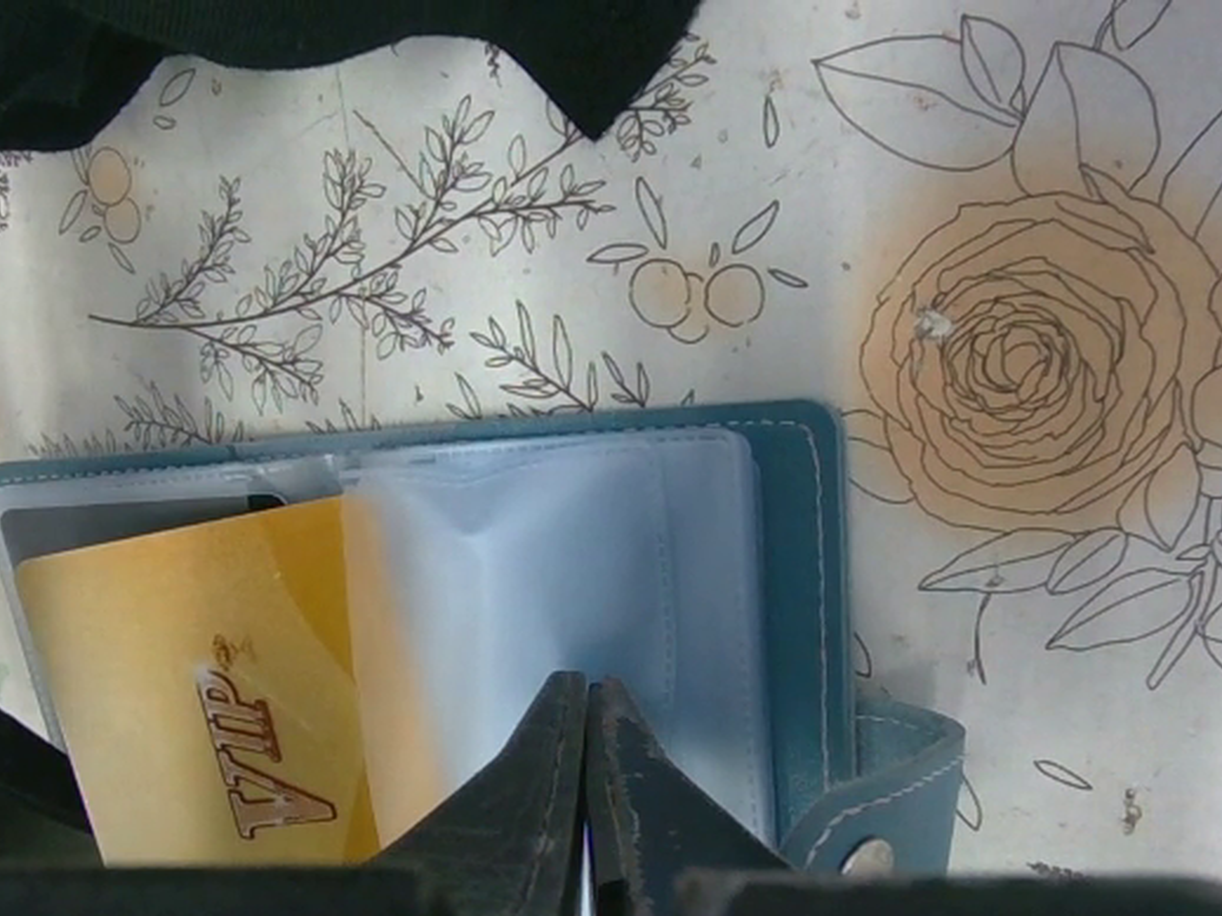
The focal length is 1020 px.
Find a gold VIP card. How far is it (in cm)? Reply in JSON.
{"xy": [184, 618], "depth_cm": 15.2}
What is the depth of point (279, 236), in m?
0.164
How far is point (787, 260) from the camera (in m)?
0.132
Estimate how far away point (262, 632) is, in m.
0.154
